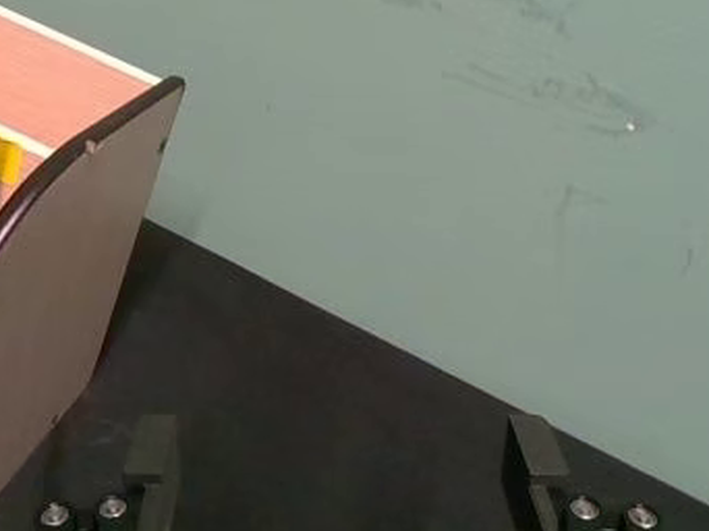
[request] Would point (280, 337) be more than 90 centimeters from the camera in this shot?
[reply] no
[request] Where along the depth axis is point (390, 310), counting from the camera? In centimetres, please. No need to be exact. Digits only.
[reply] 44
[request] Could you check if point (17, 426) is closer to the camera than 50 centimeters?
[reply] yes
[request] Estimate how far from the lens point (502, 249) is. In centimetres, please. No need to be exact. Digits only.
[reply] 41
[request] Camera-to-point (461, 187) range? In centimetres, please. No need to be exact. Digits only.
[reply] 40
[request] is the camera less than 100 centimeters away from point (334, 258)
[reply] yes
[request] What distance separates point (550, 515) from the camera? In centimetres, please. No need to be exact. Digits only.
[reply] 15
